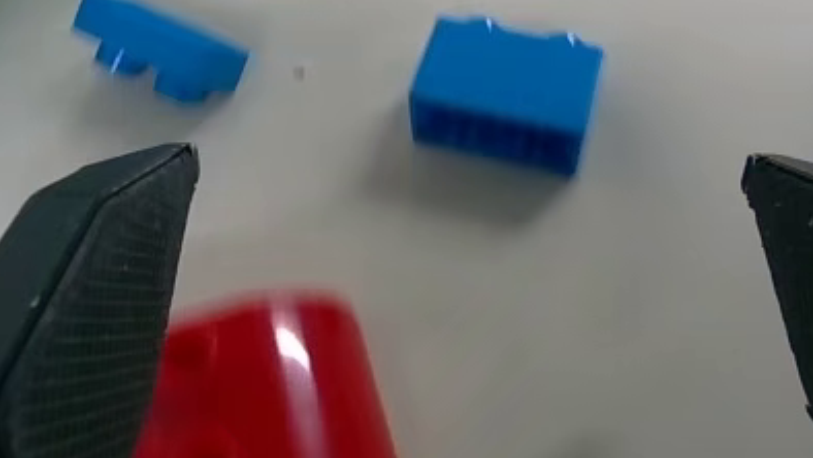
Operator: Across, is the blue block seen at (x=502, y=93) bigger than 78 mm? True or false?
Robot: False
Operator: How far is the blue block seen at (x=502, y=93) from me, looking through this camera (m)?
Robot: The camera is 0.150 m from the blue block seen at (x=502, y=93).
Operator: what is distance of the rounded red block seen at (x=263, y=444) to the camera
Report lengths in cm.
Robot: About 11.2 cm.
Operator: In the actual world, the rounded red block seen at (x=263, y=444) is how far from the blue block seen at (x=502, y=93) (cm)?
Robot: About 7.3 cm apart.
